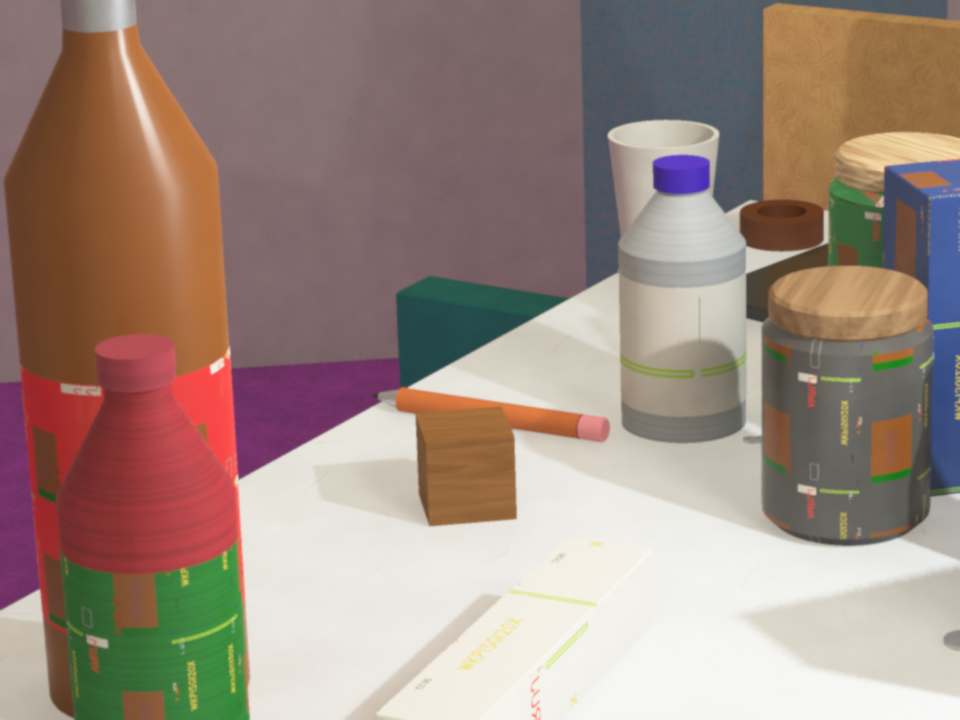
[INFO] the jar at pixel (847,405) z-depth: 1.36 meters
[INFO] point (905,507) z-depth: 1.39 meters
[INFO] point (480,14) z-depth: 4.15 meters
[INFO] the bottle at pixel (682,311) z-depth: 1.50 meters
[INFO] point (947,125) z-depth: 1.91 meters
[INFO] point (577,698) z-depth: 1.24 meters
